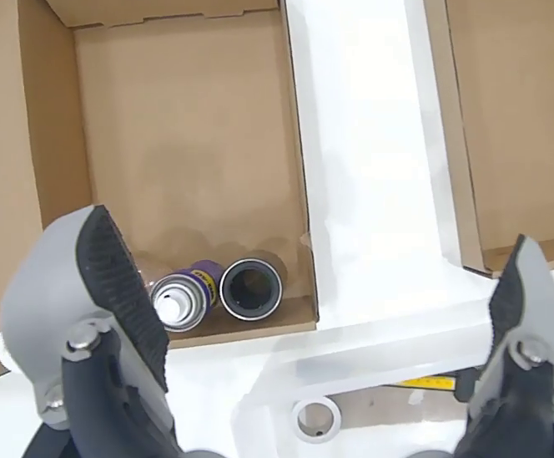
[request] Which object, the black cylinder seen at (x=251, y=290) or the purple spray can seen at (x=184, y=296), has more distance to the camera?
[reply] black cylinder
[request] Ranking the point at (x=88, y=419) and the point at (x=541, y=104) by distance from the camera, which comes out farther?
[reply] point at (x=541, y=104)
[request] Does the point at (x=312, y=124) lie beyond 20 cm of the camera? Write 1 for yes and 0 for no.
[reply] 1
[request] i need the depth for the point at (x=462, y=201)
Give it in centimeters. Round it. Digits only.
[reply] 35
